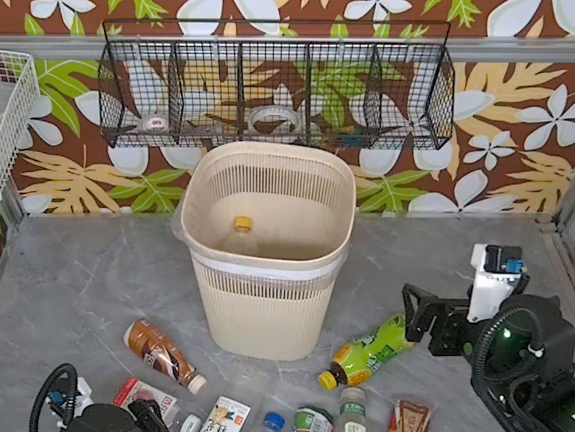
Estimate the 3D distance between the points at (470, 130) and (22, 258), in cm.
92.0
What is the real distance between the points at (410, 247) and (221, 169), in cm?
48.0
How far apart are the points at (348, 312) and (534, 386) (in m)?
0.53
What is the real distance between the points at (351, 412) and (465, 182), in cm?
57.5
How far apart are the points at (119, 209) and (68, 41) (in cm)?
39.1
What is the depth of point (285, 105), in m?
1.01
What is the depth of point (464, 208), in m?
1.25
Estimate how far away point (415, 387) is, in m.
0.97
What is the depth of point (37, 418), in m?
0.65
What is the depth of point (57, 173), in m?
1.17
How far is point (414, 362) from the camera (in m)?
1.01
